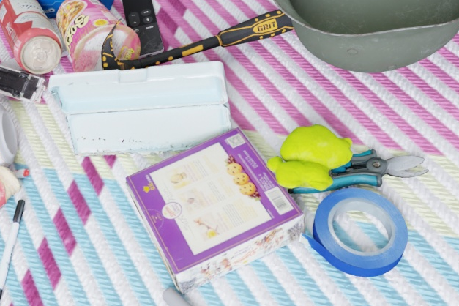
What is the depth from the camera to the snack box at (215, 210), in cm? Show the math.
Edge pixels: (157, 248), (285, 188)
Actual size across the line of sight ≈ 15.3 cm
Size in the image = sqrt((285 - 157)^2 + (248 - 188)^2) = 141 px
Focal length ≈ 670 px
Depth = focal length * actual size / size in the image = 670 * 15.3 / 141 = 72.7 cm
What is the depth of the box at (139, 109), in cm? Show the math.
Edge pixels: (61, 111), (228, 96)
Actual size across the line of sight ≈ 19.4 cm
Size in the image = sqrt((228 - 61)^2 + (111 - 96)^2) = 168 px
Depth = focal length * actual size / size in the image = 670 * 19.4 / 168 = 77.4 cm
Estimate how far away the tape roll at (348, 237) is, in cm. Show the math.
Edge pixels: (302, 234), (407, 234)
Actual size across the line of sight ≈ 10.5 cm
Size in the image = 407 - 302 = 105 px
Depth = focal length * actual size / size in the image = 670 * 10.5 / 105 = 67.0 cm
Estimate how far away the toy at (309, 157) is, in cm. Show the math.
Edge pixels: (267, 160), (350, 160)
Actual size across the line of sight ≈ 8.9 cm
Size in the image = 350 - 267 = 83 px
Depth = focal length * actual size / size in the image = 670 * 8.9 / 83 = 71.8 cm
